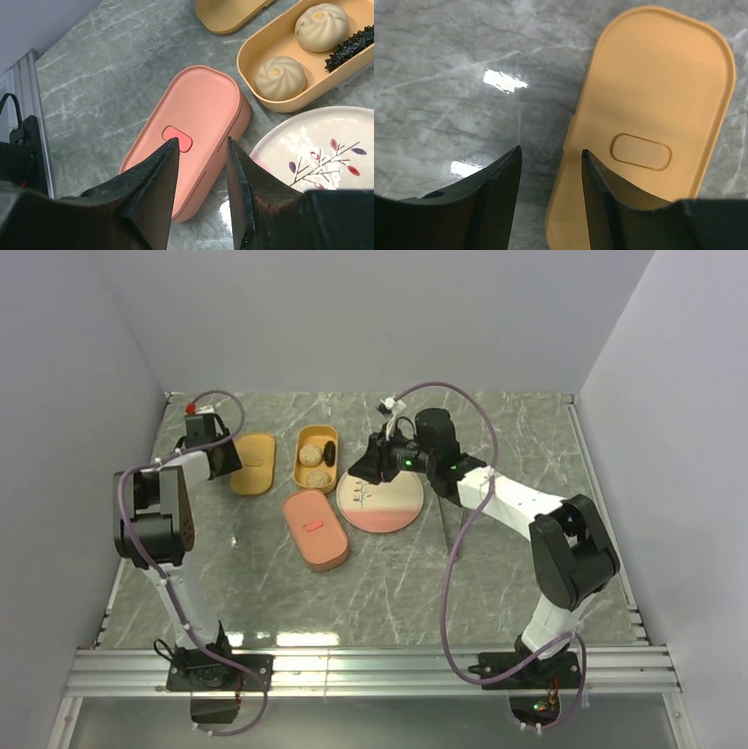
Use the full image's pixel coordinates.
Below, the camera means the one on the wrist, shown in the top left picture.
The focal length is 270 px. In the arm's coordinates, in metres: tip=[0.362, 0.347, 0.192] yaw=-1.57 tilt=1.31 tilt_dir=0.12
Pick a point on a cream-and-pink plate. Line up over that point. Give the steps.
Cream-and-pink plate: at (340, 154)
Where the gripper would land: (272, 185)
Gap right in the picture ≈ 0.075 m
Gap up in the picture ≈ 0.026 m
Picture right, in the arm's axes = (cos(yaw), sin(yaw)) = (cos(-1.57), sin(-1.57)) = (0.001, -1.000)
Picture up, in the arm's axes = (-sin(yaw), cos(yaw)) = (1.000, 0.001)
Move = gap right × picture right + gap up × picture up = 0.075 × (0.001, -1.000) + 0.026 × (1.000, 0.001) = (0.026, -0.075) m
New position = tip + move = (0.362, 0.347) + (0.026, -0.075) = (0.388, 0.272) m
Distance to move = √(0.026² + (-0.075)²) = 0.079 m
Lined up before the move (within 0.02 m)? 0.079 ≥ 0.02, so no
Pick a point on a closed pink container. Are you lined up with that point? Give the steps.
Closed pink container: at (192, 134)
Where the gripper would land: (272, 185)
Gap right in the picture ≈ -0.076 m
Gap up in the picture ≈ 0.056 m
Picture right, in the arm's axes = (cos(yaw), sin(yaw)) = (cos(-1.57), sin(-1.57)) = (0.001, -1.000)
Picture up, in the arm's axes = (-sin(yaw), cos(yaw)) = (1.000, 0.001)
Move = gap right × picture right + gap up × picture up = -0.076 × (0.001, -1.000) + 0.056 × (1.000, 0.001) = (0.056, 0.076) m
New position = tip + move = (0.362, 0.347) + (0.056, 0.076) = (0.418, 0.423) m
Distance to move = √(0.056² + 0.076²) = 0.094 m
Lined up (within 0.02 m)? 0.094 ≥ 0.02, so no
